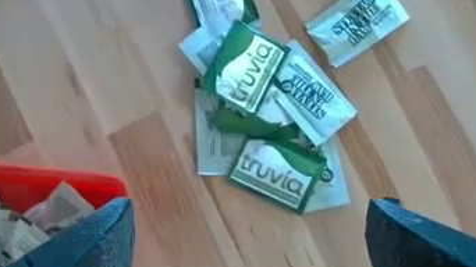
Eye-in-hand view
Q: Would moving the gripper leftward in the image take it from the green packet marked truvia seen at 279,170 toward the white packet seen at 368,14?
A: No.
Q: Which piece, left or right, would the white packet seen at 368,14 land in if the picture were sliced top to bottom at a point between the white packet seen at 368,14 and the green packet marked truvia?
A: Right.
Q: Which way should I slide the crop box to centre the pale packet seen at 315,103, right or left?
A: Right.
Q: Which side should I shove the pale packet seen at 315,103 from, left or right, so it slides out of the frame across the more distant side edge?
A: Right.
